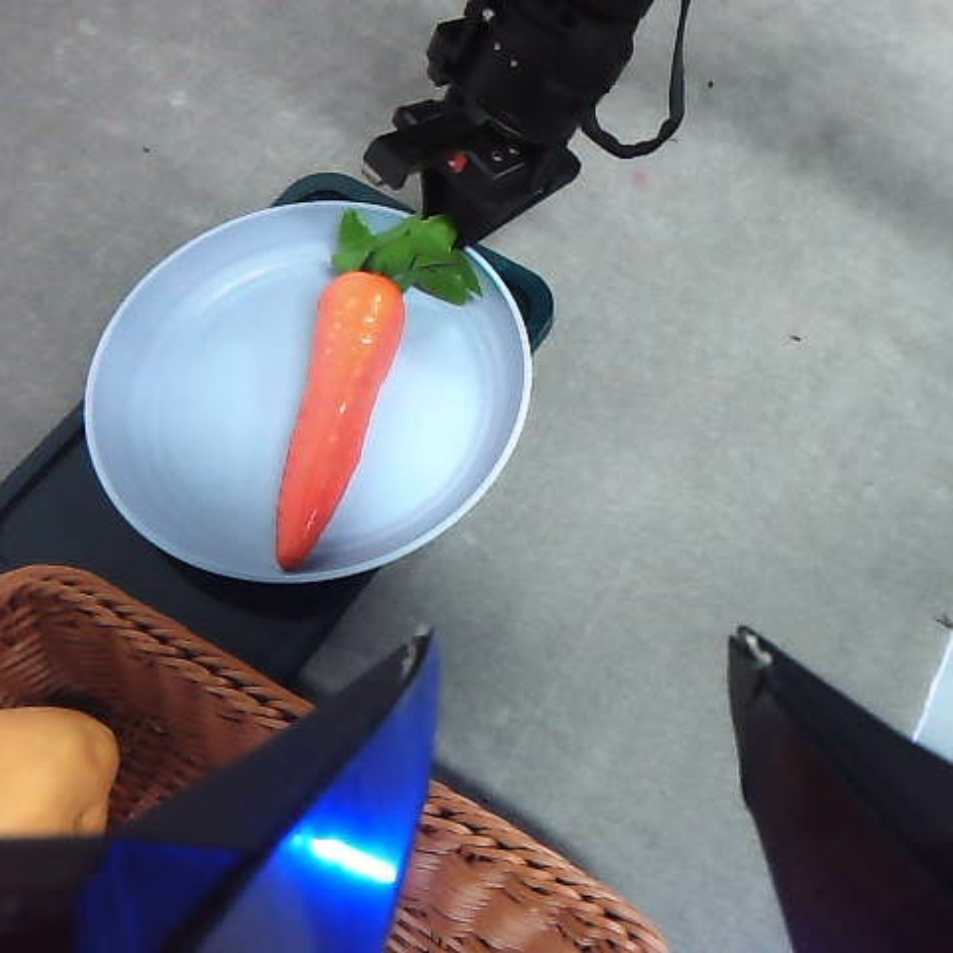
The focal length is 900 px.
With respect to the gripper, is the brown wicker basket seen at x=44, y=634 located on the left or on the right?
Left, I think.
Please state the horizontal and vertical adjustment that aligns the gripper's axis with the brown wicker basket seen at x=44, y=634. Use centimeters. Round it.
Shift 21 centimeters left and 11 centimeters down.
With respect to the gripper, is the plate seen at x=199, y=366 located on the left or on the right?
Left, I think.
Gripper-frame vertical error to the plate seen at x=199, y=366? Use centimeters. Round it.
Go 3 centimeters down.
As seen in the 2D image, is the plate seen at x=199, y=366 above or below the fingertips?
The plate seen at x=199, y=366 appears above the fingertips in the 2D image.
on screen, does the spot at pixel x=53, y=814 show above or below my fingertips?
The spot at pixel x=53, y=814 appears below the fingertips in the picture.
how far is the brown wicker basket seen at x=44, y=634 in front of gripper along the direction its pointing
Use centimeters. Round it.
19 centimeters along the approach axis.
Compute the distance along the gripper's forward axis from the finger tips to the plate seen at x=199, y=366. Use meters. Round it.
0.32 meters ahead.
